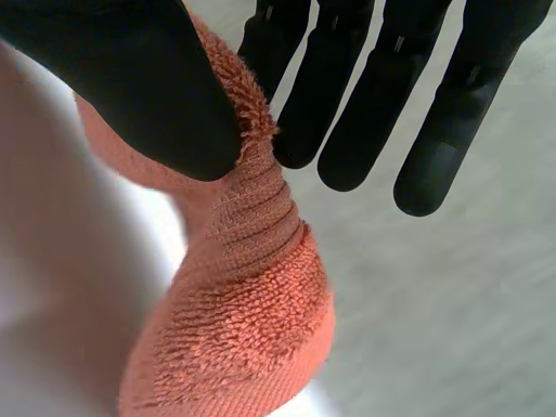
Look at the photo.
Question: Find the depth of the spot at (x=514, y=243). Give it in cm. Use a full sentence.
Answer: From the viewpoint of this photo, the spot at (x=514, y=243) is 55.1 cm away.

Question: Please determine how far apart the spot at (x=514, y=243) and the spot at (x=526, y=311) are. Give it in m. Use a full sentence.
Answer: Between the spot at (x=514, y=243) and the spot at (x=526, y=311), the distance is 0.091 m.

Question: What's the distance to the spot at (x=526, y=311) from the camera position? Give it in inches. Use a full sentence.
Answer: The spot at (x=526, y=311) has a depth from the camera of 21.7 in.

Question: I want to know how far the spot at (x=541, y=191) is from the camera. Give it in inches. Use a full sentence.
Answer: The spot at (x=541, y=191) has a depth from the camera of 21.4 in.

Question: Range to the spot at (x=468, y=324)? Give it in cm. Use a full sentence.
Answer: Seen from the camera, the spot at (x=468, y=324) lies at a depth of 56.5 cm.

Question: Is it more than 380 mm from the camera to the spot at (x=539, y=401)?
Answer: Yes

